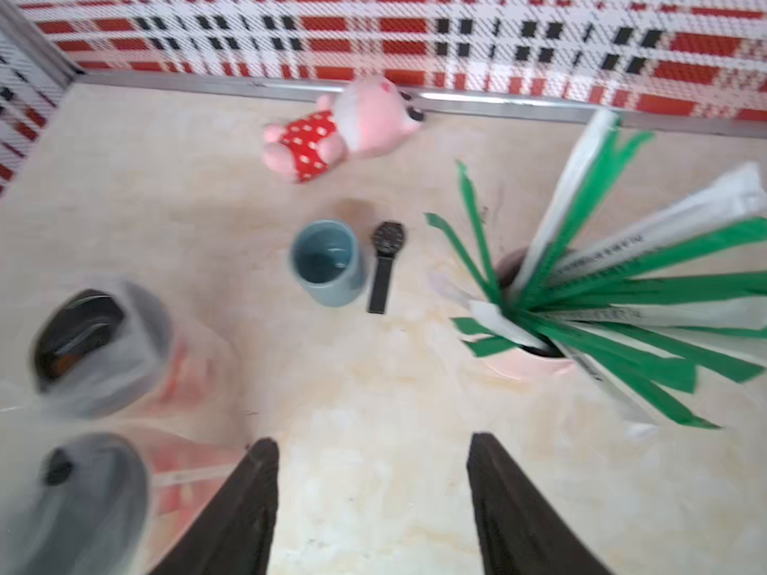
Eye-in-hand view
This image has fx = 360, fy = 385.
Operator: In image terms, is the needed movement of the short grey-blue cup at [329, 265] to the left or to the right to align it with the gripper?
A) left
B) right
Robot: B
Operator: On screen, must the short grey-blue cup at [329, 265] move down or up to reach the plush toy at [361, 122]?
A) up
B) down
Robot: A
Operator: State whether the gripper appears to the left or right of the plush toy at [361, 122] in the photo.
A) right
B) left
Robot: A
